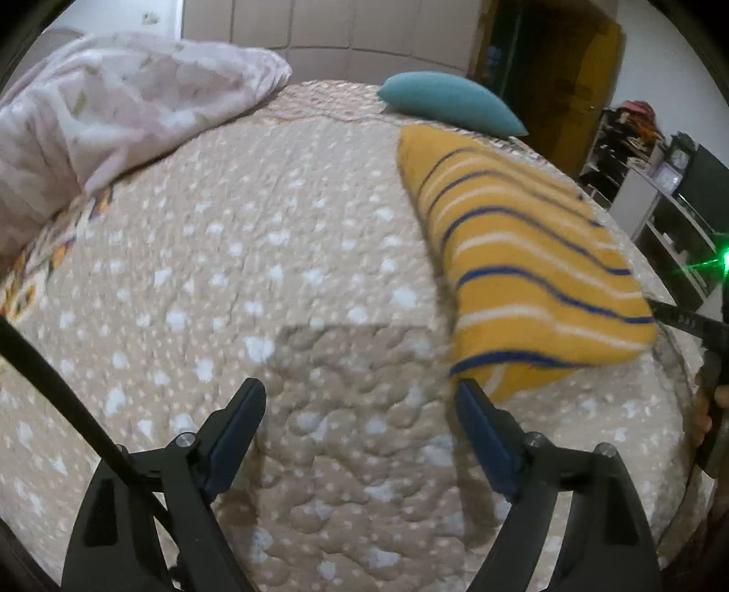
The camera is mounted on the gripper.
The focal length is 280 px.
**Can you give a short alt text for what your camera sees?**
A gripper reaches over a bed with a folded yellow striped cloth item and a teal pillow on it.

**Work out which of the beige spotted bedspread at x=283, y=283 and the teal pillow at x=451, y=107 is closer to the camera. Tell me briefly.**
The closer one is the beige spotted bedspread.

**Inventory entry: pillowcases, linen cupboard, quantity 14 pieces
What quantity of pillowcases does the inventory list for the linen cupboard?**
The inventory lists 14 pieces.

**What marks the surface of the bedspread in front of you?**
It has a quilted, bumpy texture scattered with small pale spots.

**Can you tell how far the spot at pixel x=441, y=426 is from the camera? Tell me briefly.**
That's 4.8 inches.

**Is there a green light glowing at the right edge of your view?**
Yes, a bright green light is glowing at the right edge.

